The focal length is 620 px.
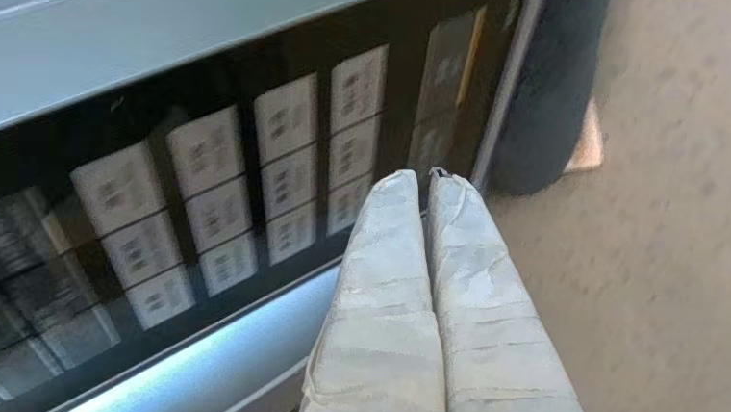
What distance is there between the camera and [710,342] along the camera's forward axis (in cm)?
22.0

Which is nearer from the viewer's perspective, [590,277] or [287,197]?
[287,197]

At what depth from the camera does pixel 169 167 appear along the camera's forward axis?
0.136 meters

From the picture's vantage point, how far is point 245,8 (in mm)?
128

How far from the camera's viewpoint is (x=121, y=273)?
15.1 cm

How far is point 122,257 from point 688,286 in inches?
7.29

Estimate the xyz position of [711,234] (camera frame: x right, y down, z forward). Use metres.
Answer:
(0.110, 0.009, 0.197)

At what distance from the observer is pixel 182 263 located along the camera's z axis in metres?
0.161

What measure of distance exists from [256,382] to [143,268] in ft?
0.182

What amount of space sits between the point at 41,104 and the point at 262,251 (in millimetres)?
79

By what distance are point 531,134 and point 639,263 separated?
67 mm

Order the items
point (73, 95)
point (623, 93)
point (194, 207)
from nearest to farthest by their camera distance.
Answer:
point (73, 95) → point (194, 207) → point (623, 93)

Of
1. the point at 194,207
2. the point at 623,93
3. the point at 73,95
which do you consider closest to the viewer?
the point at 73,95

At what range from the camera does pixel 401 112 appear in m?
0.170

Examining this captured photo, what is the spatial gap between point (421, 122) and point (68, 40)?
95mm

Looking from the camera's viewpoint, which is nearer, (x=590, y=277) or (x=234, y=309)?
(x=234, y=309)

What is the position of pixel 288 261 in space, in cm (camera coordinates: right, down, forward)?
(-2.4, 1.7, 19.0)

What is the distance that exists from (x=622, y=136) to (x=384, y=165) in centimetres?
8.4

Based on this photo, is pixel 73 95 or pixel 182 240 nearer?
pixel 73 95

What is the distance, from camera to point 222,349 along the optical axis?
0.189 m

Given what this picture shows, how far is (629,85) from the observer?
0.642ft

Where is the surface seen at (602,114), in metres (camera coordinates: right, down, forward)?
(0.079, -0.031, 0.209)

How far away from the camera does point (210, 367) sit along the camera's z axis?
0.186 metres
